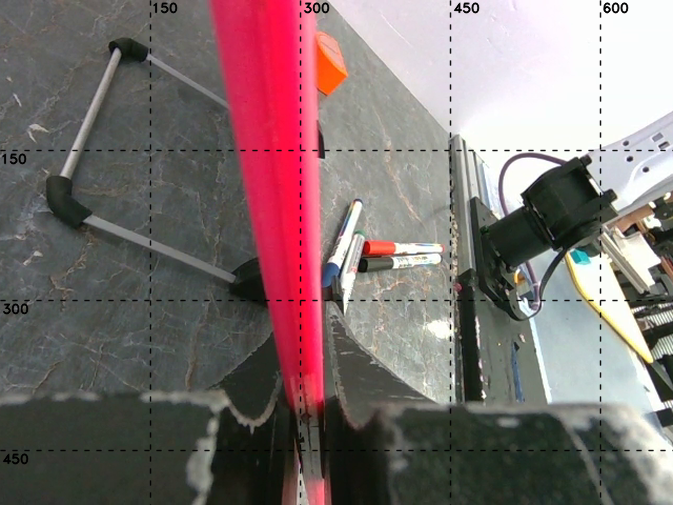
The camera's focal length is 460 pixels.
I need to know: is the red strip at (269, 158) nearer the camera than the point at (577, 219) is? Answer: Yes
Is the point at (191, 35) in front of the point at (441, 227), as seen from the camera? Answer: Yes
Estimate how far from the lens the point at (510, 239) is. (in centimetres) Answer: 56.6
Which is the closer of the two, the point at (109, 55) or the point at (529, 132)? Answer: point at (109, 55)
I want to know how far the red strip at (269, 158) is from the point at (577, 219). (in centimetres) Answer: 52.8
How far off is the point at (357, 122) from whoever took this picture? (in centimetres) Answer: 51.5
